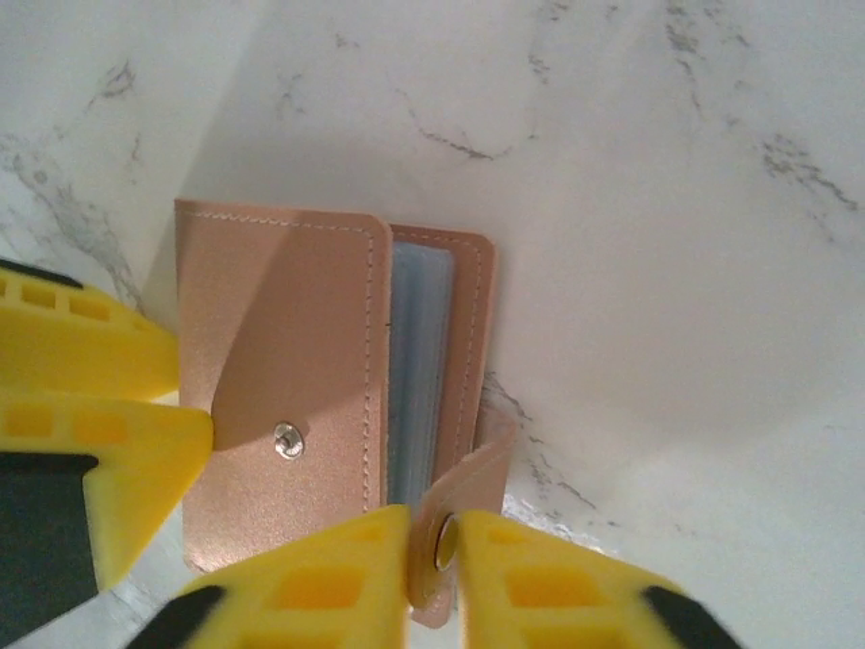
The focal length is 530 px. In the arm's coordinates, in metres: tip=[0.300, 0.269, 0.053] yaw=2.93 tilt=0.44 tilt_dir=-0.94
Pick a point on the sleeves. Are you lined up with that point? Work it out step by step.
Sleeves: pixel (412, 365)
Where the gripper would land: (435, 534)
Gap right in the picture ≈ -0.016 m
Gap up in the picture ≈ 0.023 m
Picture right, in the arm's axes = (cos(yaw), sin(yaw)) = (cos(2.93), sin(2.93)) = (-0.978, 0.210)
Picture up, in the arm's axes = (-sin(yaw), cos(yaw)) = (-0.210, -0.978)
Move = gap right × picture right + gap up × picture up = -0.016 × (-0.978, 0.210) + 0.023 × (-0.210, -0.978) = (0.011, -0.026) m
Goal = tip + move = (0.300, 0.269) + (0.011, -0.026) = (0.311, 0.243) m
Distance to move = √(0.011² + (-0.026)²) = 0.028 m
Lined up (within 0.02 m)? 0.028 ≥ 0.02, so no
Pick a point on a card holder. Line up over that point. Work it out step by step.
Card holder: pixel (284, 392)
Where the gripper would land: (435, 534)
Gap right in the picture ≈ -0.042 m
Gap up in the picture ≈ 0.018 m
Picture right, in the arm's axes = (cos(yaw), sin(yaw)) = (cos(2.93), sin(2.93)) = (-0.978, 0.210)
Picture up, in the arm's axes = (-sin(yaw), cos(yaw)) = (-0.210, -0.978)
Move = gap right × picture right + gap up × picture up = -0.042 × (-0.978, 0.210) + 0.018 × (-0.210, -0.978) = (0.037, -0.026) m
Goal = tip + move = (0.300, 0.269) + (0.037, -0.026) = (0.337, 0.243) m
Distance to move = √(0.037² + (-0.026)²) = 0.045 m
Already lined up (within 0.02 m)? 0.045 ≥ 0.02, so no
